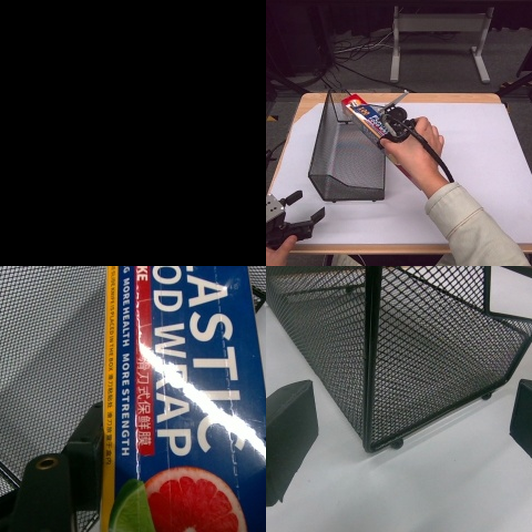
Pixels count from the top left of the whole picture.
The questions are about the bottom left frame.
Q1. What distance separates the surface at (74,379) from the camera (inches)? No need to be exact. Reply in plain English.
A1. The estimated depth of the surface at (74,379) from the camera is 10 inches.

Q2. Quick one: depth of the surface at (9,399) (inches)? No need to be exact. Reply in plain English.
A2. The camera sees the surface at (9,399) at a depth of 10 inches.

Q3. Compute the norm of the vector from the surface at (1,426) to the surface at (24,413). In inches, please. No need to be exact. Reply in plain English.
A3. The 3D distance between the surface at (1,426) and the surface at (24,413) comes to 1 inch.

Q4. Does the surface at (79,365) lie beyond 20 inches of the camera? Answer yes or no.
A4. No

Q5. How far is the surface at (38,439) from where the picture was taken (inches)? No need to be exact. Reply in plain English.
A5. The distance between the lens and the surface at (38,439) is 10 inches.

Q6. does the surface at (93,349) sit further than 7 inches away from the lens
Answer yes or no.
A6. Yes

